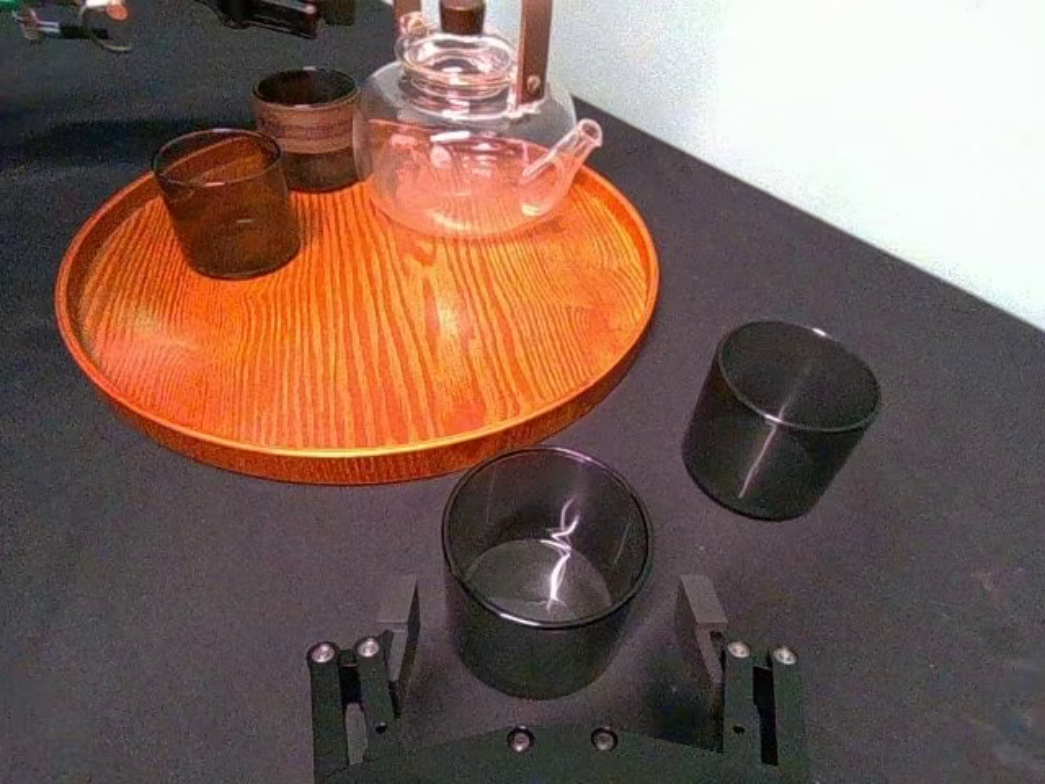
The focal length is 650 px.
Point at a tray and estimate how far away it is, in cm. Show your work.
Pixel: (377, 351)
Endpoints: (59, 331), (650, 324)
Apparent size = √((650 - 59)² + (331 - 324)²) = 591 px
True size ≈ 28.6 cm
Distance = focal length · true size / apparent size = 650 · 28.6 / 591 = 31.5 cm
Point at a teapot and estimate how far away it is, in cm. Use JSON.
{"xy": [464, 162], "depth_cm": 36.1}
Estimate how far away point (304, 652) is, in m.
0.221
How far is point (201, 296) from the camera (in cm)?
34.9
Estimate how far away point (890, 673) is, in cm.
22.8
